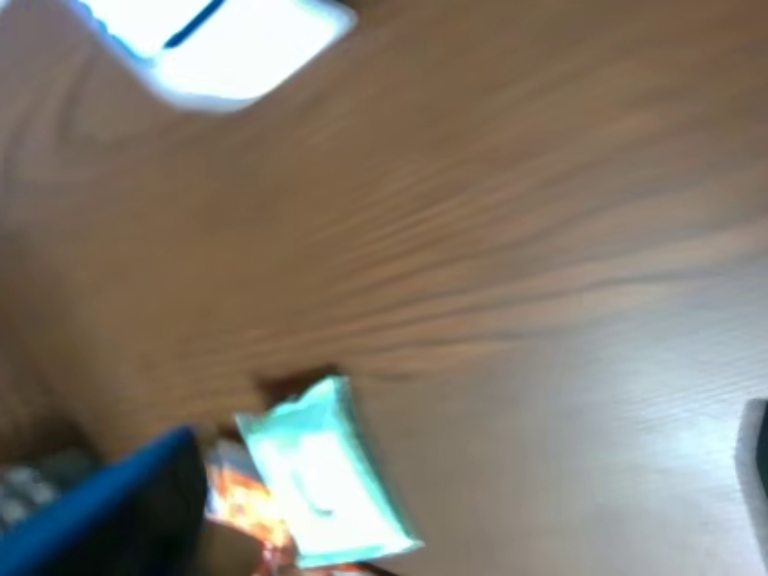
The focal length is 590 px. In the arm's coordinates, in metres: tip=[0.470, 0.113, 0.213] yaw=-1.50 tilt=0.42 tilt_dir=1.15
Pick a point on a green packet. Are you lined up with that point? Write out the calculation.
Green packet: pixel (348, 524)
Going straight down, the gripper lands at: (628, 221)
Error right in the image ≈ -0.161 m
Error up in the image ≈ -0.209 m
Image right, in the arm's axes = (cos(yaw), sin(yaw)) = (cos(-1.50), sin(-1.50)) = (0.071, -0.997)
Image up, in the arm's axes = (-sin(yaw), cos(yaw)) = (0.997, 0.071)
Move = error right * image right + error up * image up = -0.161 * (0.071, -0.997) + (-0.209) * (0.997, 0.071) = (-0.220, 0.146) m
Goal = tip + move = (0.470, 0.113) + (-0.220, 0.146) = (0.250, 0.259) m
Distance to move = sqrt((-0.220)^2 + 0.146^2) = 0.264 m
Lined up (within 0.02 m)? 0.264 >= 0.02, so no
